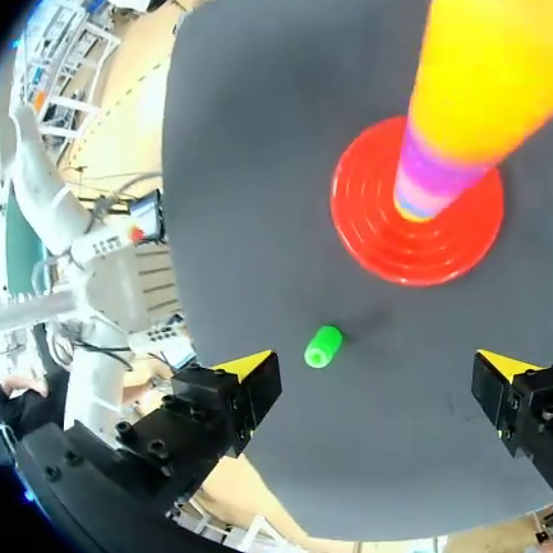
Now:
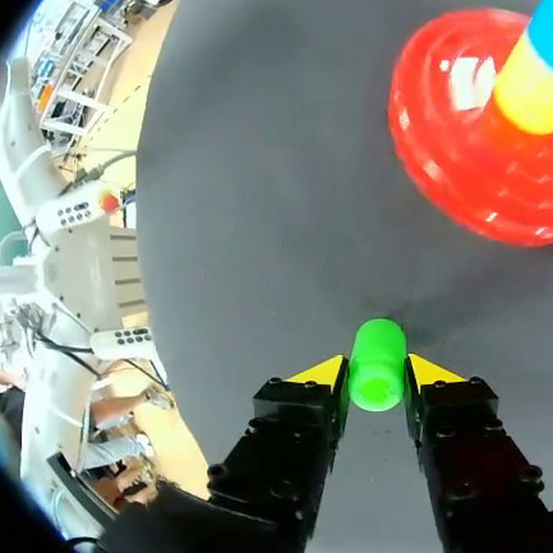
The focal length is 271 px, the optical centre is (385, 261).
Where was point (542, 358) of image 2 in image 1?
[433, 352]
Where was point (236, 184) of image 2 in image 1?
[241, 241]
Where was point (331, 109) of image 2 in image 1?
[296, 195]
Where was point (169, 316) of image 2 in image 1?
[198, 321]
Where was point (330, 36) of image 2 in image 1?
[293, 128]
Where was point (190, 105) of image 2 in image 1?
[198, 172]
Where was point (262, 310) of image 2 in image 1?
[263, 318]
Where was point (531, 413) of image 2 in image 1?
[431, 388]
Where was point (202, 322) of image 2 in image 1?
[224, 325]
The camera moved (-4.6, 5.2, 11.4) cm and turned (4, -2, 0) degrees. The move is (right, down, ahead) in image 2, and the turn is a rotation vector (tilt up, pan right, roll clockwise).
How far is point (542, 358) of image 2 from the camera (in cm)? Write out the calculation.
Same point in image 1: (433, 352)
Lens distortion: too large to triangulate
Depth ≈ 15.5 cm
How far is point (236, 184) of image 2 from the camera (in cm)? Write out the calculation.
Same point in image 1: (241, 241)
Lens distortion: too large to triangulate
Depth ≈ 16.7 cm
